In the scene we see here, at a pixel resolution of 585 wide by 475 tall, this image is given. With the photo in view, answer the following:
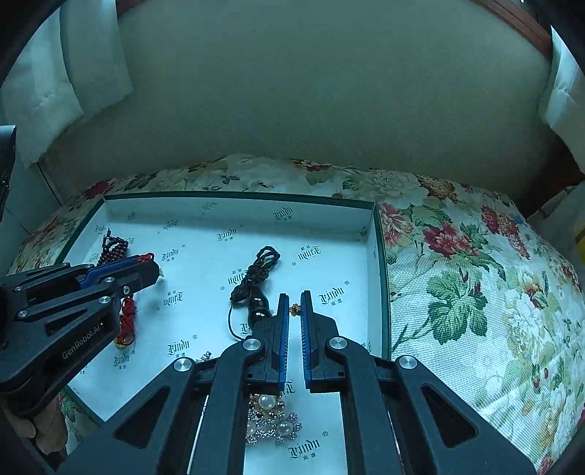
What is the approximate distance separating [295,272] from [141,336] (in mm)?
138

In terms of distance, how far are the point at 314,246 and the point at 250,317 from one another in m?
0.081

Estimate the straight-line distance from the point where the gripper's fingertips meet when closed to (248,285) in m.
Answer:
0.044

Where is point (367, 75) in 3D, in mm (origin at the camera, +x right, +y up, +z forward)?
(109, 253, 253)

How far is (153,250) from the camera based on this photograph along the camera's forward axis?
0.634 ft

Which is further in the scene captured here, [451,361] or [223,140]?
[223,140]

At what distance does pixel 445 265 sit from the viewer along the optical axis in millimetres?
174

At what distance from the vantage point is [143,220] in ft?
0.728

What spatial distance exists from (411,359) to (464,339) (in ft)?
0.370

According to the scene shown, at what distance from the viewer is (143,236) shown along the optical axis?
0.678 feet

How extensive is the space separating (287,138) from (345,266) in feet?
0.885

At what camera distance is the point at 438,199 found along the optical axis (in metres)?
0.258

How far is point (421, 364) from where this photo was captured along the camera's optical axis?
6.2 centimetres

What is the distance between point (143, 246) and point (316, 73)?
1.073 feet

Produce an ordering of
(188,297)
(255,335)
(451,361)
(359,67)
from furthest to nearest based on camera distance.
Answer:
(359,67), (188,297), (451,361), (255,335)

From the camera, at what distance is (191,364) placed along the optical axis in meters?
0.064

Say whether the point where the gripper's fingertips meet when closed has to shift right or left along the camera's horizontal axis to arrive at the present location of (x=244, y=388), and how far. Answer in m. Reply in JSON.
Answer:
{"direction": "left", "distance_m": 0.017}

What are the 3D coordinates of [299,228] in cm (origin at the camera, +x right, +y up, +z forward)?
(0.4, 1.4, 19.7)

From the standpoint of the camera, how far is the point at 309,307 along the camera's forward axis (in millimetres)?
106

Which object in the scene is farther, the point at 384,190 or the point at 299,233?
the point at 384,190

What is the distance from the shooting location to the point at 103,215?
0.714ft

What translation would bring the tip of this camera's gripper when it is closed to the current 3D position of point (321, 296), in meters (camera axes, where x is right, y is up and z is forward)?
(0.018, -0.001, 0.029)

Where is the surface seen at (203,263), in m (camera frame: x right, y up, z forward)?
(-0.078, -0.016, 0.181)

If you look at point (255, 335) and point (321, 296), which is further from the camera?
point (321, 296)

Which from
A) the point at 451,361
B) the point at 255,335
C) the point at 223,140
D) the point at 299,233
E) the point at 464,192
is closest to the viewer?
the point at 255,335

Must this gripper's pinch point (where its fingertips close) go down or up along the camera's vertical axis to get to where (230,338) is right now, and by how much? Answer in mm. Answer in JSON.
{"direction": "down", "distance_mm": 28}

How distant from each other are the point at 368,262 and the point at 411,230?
0.092 m
